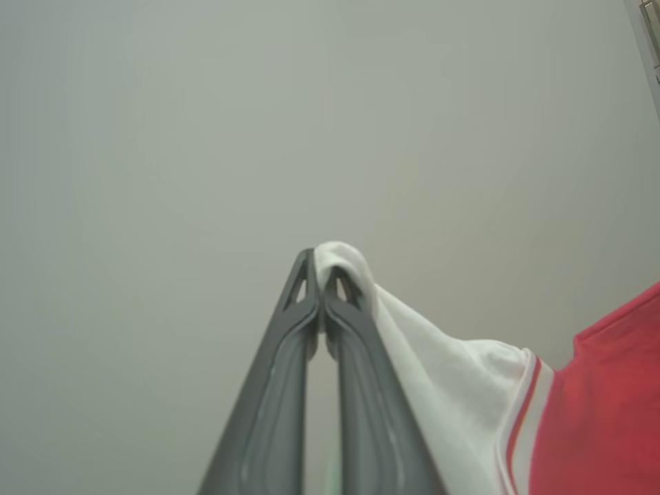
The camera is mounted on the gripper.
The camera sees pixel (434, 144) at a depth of 483 millimeters.
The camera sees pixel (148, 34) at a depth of 394 millimeters.
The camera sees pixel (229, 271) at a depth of 413 millimeters.
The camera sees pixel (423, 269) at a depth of 484 millimeters.
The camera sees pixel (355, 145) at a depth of 441 millimeters.
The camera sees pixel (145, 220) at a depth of 391 millimeters.
